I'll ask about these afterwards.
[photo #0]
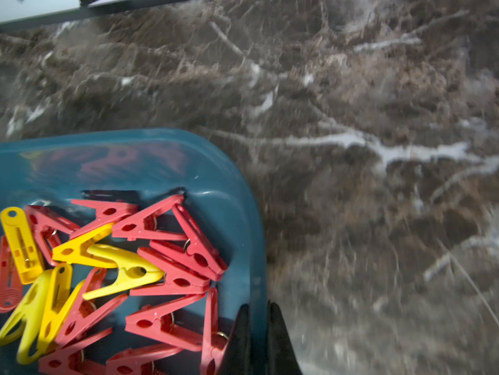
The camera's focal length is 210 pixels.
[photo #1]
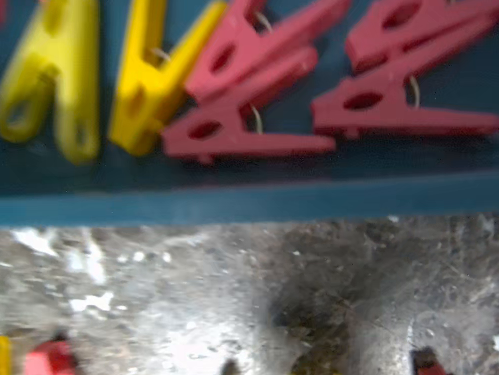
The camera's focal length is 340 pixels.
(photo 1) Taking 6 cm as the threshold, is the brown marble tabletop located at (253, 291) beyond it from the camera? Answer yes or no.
Yes
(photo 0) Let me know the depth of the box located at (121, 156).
Its depth is about 13.3 cm.
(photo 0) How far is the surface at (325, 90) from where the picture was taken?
Roughly 16.3 cm from the viewpoint.
